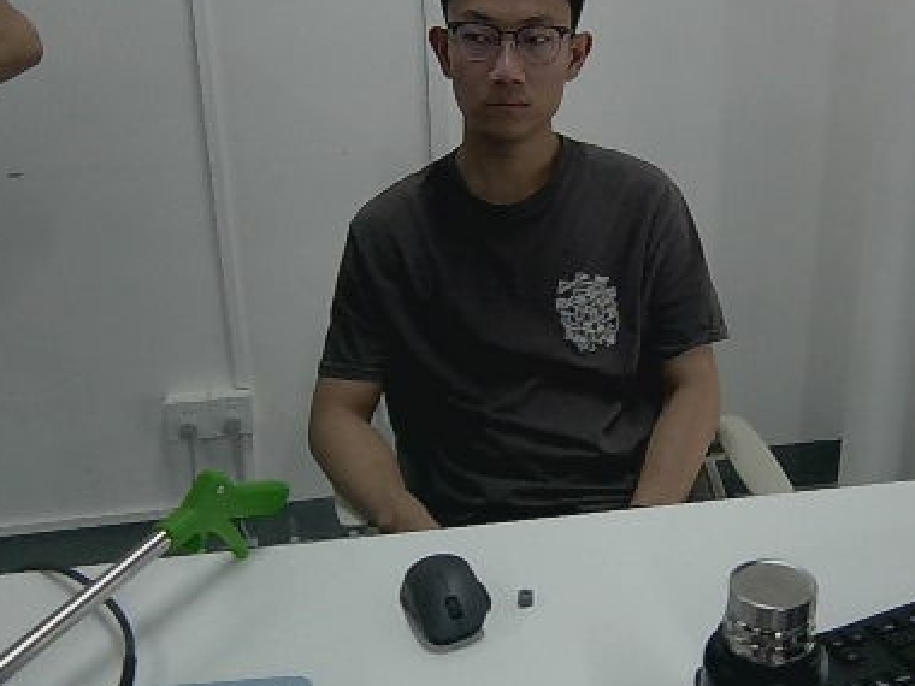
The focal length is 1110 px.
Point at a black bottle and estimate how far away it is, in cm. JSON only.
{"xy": [762, 660], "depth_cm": 60.5}
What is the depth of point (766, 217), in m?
2.376
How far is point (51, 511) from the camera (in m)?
2.307
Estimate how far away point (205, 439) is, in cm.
227.2
